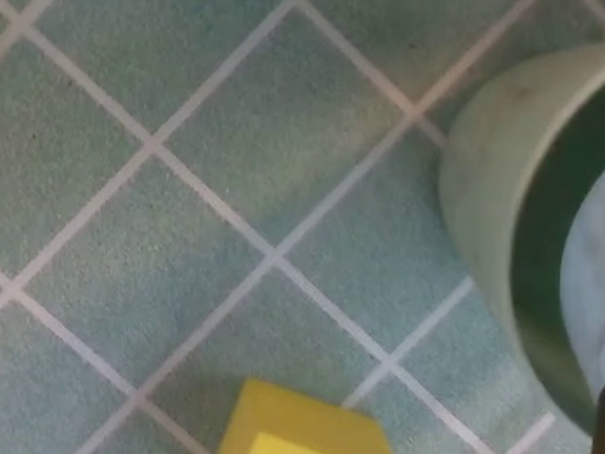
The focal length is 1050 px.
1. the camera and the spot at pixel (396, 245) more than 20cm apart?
Yes
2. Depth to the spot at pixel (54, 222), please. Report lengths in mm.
The camera is 247mm from the spot at pixel (54, 222).
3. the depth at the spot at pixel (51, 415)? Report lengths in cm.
Approximately 25.5cm.
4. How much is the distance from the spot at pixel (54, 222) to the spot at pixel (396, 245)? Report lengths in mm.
The distance is about 82mm.
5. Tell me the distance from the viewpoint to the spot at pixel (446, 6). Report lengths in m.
0.248m.
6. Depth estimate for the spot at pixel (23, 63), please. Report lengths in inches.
About 9.4in from the camera.
